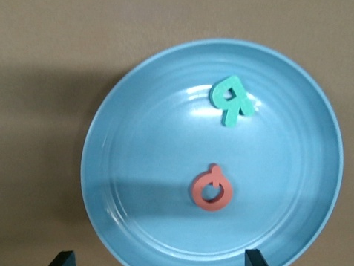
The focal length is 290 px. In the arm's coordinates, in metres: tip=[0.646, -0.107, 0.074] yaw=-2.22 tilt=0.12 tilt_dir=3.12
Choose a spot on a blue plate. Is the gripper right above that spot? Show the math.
Blue plate: at (126, 133)
Spot straight below the gripper: (159, 204)
Offset right in the image ≈ -0.023 m
Offset up in the image ≈ 0.059 m
Image right, in the arm's axes = (cos(yaw), sin(yaw)) = (cos(-2.22), sin(-2.22)) = (-0.605, -0.797)
Image up, in the arm's axes = (-sin(yaw), cos(yaw)) = (0.797, -0.605)
Move = offset right × image right + offset up × image up = -0.023 × (-0.605, -0.797) + 0.059 × (0.797, -0.605) = (0.061, -0.017) m
Target = tip + move = (0.646, -0.107) + (0.061, -0.017) = (0.707, -0.124) m
Length of the move = √(0.061² + (-0.017)²) = 0.063 m
Lined up (within 0.02 m)? 0.063 ≥ 0.02, so no
